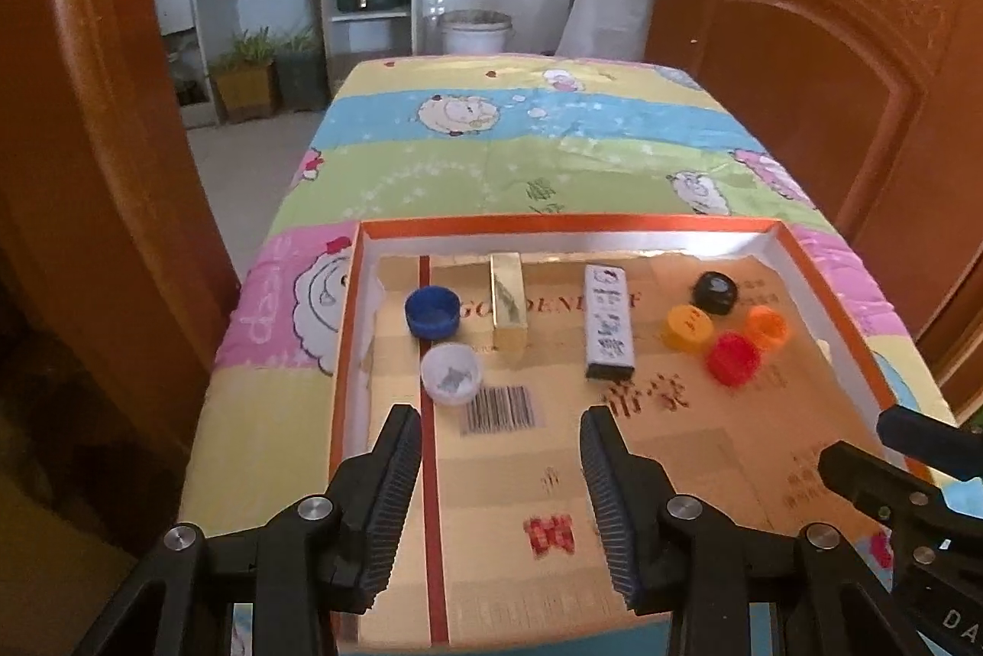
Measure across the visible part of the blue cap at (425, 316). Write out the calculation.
Real size ≈ 3.1 cm
Edges: (406, 322), (461, 307)
Size in the image = √((461 - 406)² + (322 - 307)²) = 57 px
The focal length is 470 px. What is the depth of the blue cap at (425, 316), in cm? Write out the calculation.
Distance from the camera = focal length × real size / size in the image = 470 × 3.1 / 57 = 25.6 cm
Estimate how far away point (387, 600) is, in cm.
14.5
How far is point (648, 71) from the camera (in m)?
0.610
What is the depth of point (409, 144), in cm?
41.2
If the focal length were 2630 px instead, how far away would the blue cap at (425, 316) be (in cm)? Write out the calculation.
Distance from the camera = focal length × real size / size in the image = 2630 × 3.1 / 57 = 143.0 cm
